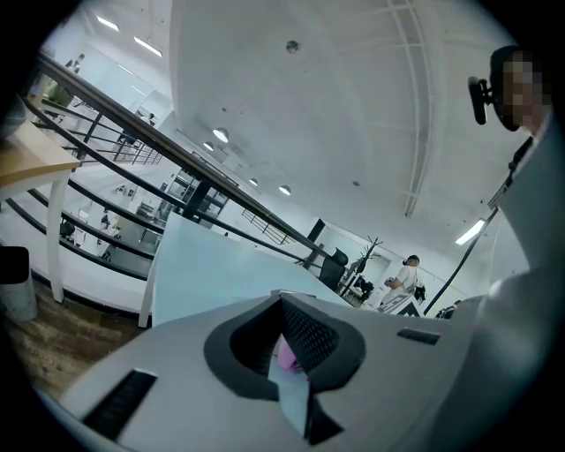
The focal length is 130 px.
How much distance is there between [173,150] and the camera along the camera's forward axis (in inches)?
17.62

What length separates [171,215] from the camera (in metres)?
0.459

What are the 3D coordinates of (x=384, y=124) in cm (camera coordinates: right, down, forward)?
(187.9, -188.1, 175.1)

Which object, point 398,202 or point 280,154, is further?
point 280,154

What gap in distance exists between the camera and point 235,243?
2.328 ft

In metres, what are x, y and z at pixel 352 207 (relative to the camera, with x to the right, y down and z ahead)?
(2.483, -0.663, 4.410)

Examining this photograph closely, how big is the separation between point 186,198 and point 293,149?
5075 millimetres

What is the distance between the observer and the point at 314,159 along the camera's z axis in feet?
12.126

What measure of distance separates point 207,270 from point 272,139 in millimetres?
4431

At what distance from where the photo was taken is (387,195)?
127.23 inches

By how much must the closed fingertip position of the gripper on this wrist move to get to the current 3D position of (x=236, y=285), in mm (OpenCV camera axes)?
(-144, 123, 253)

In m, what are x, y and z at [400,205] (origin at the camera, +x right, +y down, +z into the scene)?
(3.509, -0.611, 3.214)

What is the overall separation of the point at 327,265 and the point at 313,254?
9.49 inches

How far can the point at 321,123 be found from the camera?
2.512 m

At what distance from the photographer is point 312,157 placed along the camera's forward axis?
366.0 centimetres

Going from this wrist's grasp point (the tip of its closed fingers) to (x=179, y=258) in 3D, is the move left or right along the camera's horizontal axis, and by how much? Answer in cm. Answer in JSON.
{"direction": "left", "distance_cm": 27.6}

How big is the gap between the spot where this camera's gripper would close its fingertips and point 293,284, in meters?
0.618

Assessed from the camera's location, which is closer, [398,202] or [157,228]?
[157,228]

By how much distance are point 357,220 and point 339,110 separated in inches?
134.38

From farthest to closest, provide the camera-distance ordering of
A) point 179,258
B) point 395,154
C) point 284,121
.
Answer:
point 284,121 > point 395,154 > point 179,258

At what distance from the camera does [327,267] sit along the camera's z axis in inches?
64.19

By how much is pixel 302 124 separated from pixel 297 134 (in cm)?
40.9

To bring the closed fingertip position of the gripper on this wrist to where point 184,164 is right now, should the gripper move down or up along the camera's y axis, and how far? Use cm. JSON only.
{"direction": "up", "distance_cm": 33.6}

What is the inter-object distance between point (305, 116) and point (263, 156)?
258.5 cm

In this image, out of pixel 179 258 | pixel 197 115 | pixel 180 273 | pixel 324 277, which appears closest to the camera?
pixel 180 273

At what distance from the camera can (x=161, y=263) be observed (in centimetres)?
23.0

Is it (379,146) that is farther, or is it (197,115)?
(197,115)
